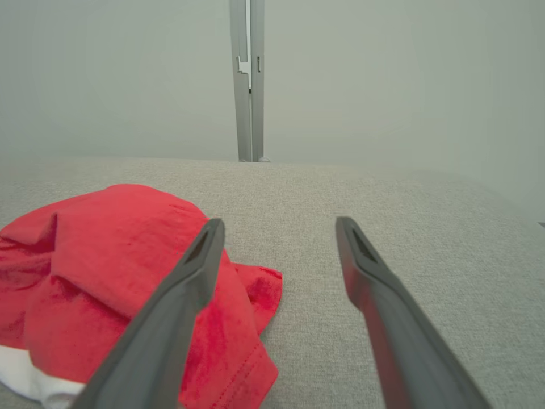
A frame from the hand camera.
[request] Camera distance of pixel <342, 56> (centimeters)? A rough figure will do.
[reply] 67 centimeters.
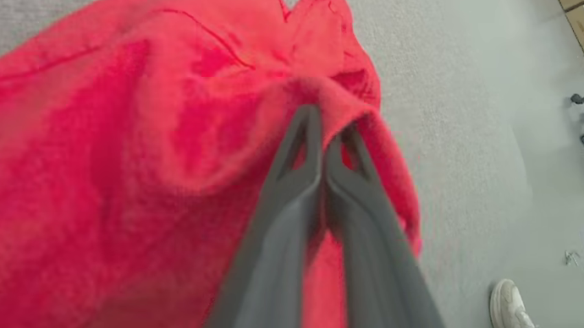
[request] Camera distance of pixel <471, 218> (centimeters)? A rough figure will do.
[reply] 38 centimeters.
